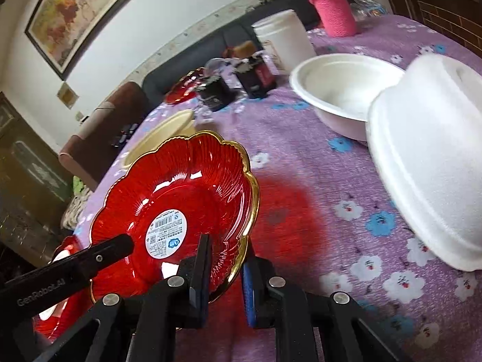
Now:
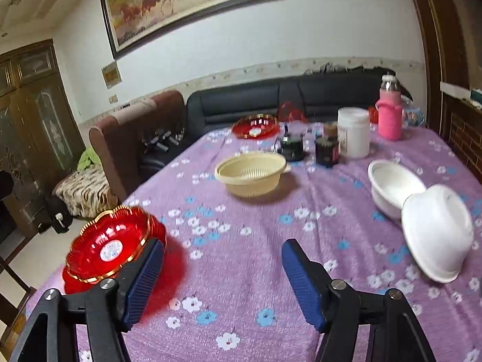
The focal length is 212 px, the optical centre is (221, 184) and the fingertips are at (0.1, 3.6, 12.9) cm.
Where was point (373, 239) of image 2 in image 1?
[330, 191]
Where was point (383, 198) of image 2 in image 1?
[328, 113]
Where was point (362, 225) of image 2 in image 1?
[308, 170]
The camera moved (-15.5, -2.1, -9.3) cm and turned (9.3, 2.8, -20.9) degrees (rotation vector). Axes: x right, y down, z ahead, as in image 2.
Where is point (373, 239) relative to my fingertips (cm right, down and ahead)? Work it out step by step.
Match in image 1: (330, 191)
Lens distortion: too large to triangulate
Depth ≈ 24.5 cm
Right of the camera ≈ 22.2 cm
Down from the camera ≈ 8.1 cm
Offset = (right, down, depth) − fingertips = (22.2, 8.1, 24.5) − (0.1, 3.6, 12.9) = (22.1, 4.5, 11.6) cm
Between the fingers? no
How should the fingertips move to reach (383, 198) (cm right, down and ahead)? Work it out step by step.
Match in image 1: (328, 113)
Lens distortion: too large to triangulate
Depth ≈ 24.8 cm
Right of the camera ≈ 24.1 cm
Down from the camera ≈ 2.1 cm
Offset = (right, down, depth) − fingertips = (24.1, 2.1, 24.8) − (0.1, 3.6, 12.9) = (24.0, -1.5, 11.9) cm
Between the fingers? no
